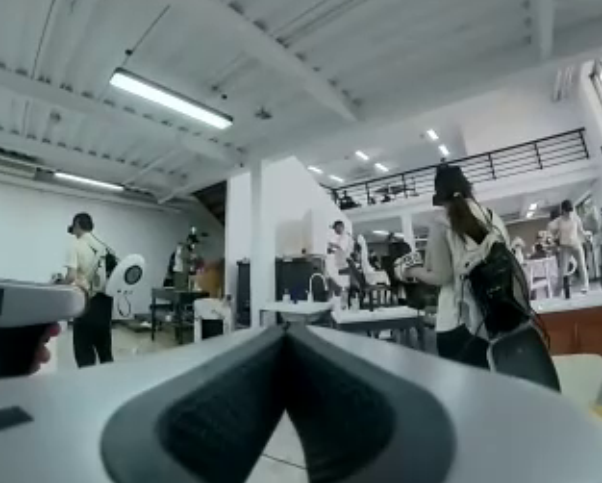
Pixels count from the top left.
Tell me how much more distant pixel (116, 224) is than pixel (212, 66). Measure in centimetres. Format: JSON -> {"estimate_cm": 256}
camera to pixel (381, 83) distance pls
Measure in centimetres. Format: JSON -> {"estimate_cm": 258}
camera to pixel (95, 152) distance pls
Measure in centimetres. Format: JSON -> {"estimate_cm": 383}
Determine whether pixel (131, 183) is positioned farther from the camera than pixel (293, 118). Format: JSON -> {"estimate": true}
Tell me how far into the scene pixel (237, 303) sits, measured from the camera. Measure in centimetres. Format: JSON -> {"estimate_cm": 430}
